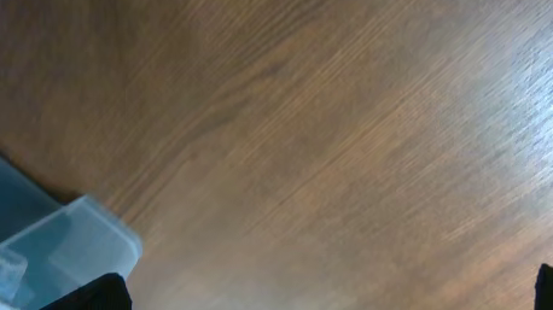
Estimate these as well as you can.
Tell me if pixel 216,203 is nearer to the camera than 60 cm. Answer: yep
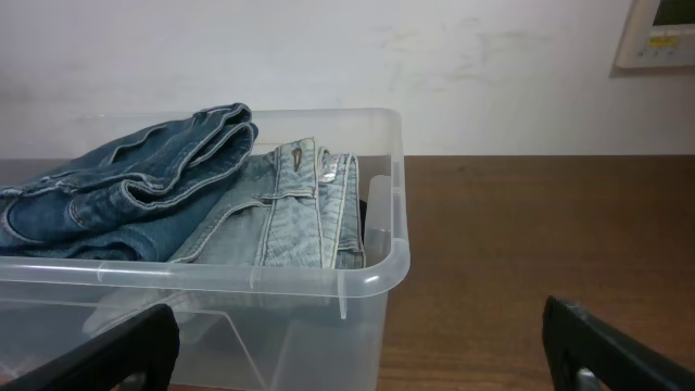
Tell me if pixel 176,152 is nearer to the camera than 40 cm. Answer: yep
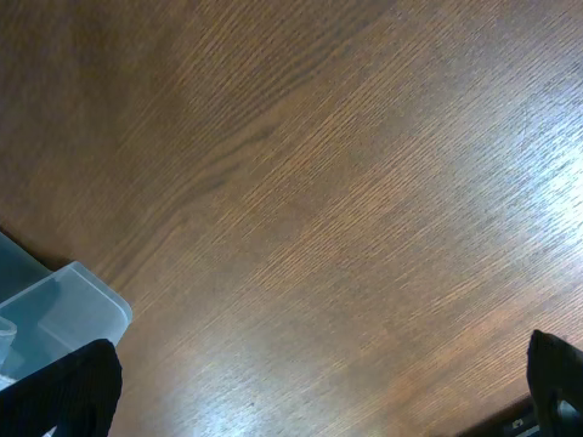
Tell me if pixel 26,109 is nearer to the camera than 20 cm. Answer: nope
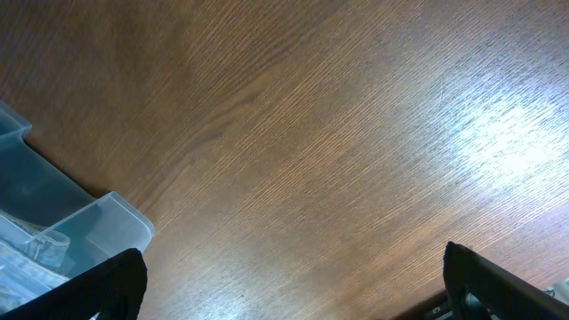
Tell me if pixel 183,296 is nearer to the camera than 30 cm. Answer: nope
